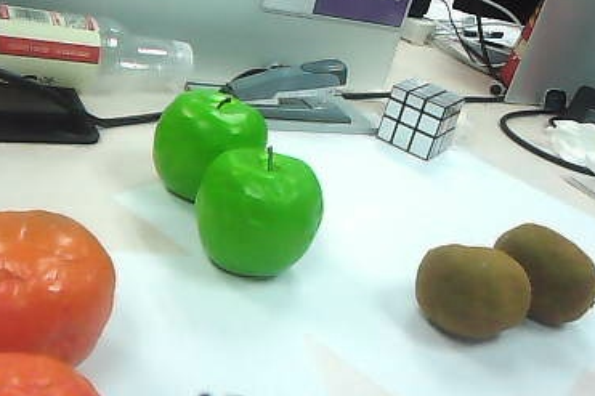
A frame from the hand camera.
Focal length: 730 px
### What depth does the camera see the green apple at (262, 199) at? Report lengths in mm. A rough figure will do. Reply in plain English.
I'd say 422 millimetres.

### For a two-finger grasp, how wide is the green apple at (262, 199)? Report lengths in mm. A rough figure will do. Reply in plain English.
Somewhere near 76 millimetres.

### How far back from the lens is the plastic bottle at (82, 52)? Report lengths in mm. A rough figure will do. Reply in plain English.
I'd say 611 millimetres.

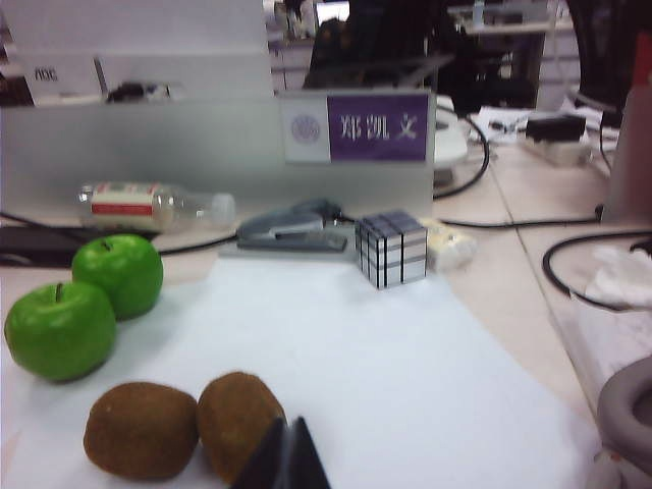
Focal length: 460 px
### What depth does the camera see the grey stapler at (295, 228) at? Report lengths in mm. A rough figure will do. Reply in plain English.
I'd say 554 millimetres.

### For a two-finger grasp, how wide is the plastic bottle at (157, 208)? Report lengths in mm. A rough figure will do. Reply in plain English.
Somewhere near 63 millimetres.

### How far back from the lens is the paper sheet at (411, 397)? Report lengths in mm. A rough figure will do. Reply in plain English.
I'd say 349 millimetres.

